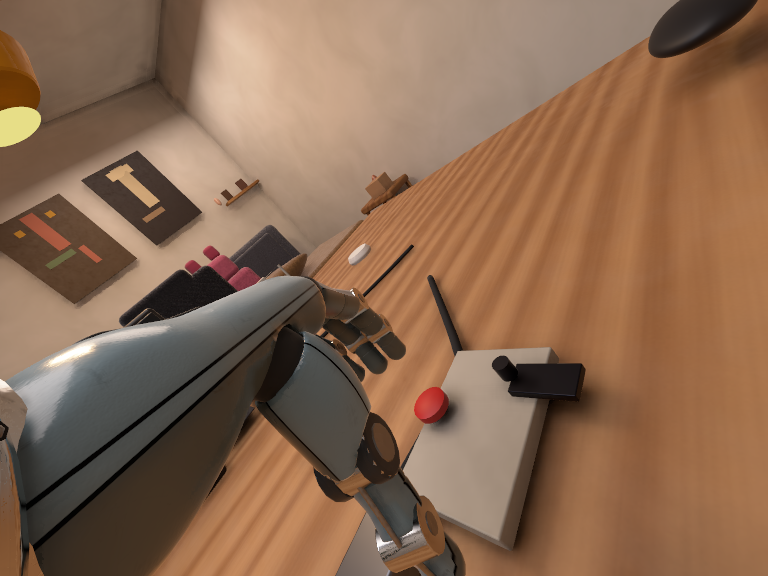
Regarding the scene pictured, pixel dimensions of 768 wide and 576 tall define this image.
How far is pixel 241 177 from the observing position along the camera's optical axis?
3.947 metres

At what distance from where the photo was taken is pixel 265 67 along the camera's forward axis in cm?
277.2

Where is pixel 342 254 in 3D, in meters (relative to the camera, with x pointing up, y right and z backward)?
(0.145, -0.180, -1.427)

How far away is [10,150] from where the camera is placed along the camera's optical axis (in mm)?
2786

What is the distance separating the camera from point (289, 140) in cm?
323.5

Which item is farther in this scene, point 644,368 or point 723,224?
point 723,224

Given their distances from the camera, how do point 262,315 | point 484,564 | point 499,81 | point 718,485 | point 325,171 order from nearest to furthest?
point 262,315 < point 718,485 < point 484,564 < point 499,81 < point 325,171

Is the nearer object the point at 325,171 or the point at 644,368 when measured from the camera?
the point at 644,368

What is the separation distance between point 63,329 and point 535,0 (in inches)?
160.41

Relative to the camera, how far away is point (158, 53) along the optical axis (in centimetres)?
328.0

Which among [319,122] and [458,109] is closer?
[458,109]

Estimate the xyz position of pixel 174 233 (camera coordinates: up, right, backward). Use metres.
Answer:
(0.564, -2.168, -3.412)

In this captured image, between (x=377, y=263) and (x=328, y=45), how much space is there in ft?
7.300

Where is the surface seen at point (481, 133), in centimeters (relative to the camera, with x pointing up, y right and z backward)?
(106.8, 67.4, -227.9)

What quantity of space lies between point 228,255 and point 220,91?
163.4 centimetres

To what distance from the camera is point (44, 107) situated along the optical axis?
281.7cm

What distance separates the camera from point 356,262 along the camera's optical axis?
1.117 m

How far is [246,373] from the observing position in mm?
80

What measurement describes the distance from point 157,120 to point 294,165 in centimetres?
155.6

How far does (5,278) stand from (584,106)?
397.5 cm

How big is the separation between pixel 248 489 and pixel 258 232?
3.499 metres

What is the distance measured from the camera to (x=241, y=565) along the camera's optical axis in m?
0.394

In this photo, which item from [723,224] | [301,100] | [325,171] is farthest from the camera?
[325,171]
